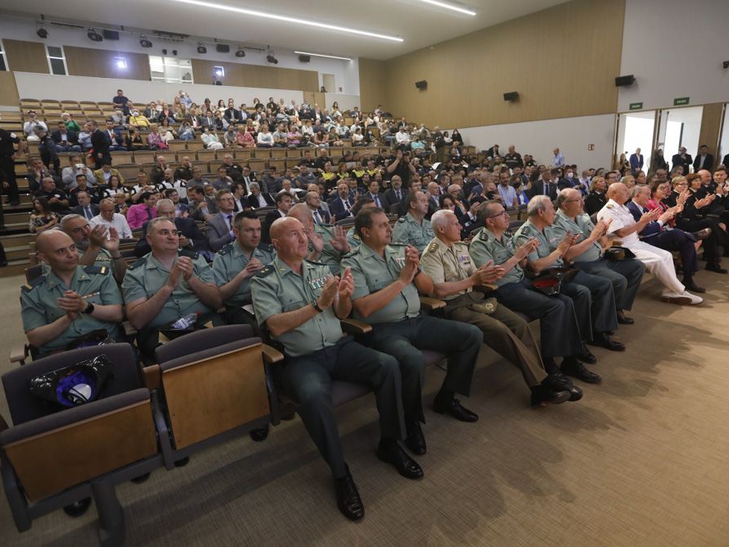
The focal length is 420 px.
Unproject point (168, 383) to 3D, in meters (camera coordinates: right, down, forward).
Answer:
(-0.72, 0.40, 1.56)

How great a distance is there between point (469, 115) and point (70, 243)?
1411 centimetres

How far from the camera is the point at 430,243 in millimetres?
2594

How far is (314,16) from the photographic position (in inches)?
450

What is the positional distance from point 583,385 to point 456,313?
913mm

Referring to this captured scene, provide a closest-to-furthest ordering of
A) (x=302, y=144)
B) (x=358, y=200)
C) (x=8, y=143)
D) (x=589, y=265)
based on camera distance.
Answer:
(x=589, y=265) < (x=358, y=200) < (x=8, y=143) < (x=302, y=144)

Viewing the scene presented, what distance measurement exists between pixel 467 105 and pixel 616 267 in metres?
12.4

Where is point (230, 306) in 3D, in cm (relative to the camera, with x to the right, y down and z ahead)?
(-86, 21, 273)

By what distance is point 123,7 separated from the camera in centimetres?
1055

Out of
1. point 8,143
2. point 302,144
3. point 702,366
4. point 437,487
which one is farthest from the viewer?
point 302,144

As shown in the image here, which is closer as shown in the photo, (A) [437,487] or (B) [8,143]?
(A) [437,487]

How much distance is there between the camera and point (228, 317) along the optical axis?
2.71 metres

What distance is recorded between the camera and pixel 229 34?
1312 centimetres

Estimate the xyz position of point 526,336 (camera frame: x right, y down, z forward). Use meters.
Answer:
(0.96, 0.37, 2.41)

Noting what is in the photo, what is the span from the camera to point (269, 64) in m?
15.6

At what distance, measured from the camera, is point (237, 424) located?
1.75 metres

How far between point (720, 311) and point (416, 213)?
2.80 metres

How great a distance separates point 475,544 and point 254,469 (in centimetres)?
104

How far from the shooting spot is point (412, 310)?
7.48 feet

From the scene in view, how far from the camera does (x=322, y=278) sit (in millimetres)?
2138

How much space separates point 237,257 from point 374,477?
5.50 ft

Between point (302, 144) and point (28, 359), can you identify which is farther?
point (302, 144)

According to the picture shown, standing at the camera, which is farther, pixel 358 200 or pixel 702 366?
pixel 358 200
